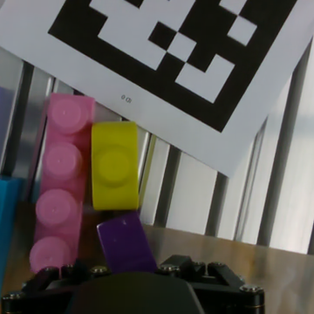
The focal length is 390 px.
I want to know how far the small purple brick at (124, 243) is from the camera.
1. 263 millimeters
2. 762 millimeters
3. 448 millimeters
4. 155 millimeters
1
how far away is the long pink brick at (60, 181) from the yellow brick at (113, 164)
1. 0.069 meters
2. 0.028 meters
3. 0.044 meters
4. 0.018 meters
3
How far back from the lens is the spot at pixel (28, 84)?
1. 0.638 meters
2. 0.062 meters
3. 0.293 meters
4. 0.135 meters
3
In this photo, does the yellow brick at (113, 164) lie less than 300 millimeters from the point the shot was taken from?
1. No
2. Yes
2
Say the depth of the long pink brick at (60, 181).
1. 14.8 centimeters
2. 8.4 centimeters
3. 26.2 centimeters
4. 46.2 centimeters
3
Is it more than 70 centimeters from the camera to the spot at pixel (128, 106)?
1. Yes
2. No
2
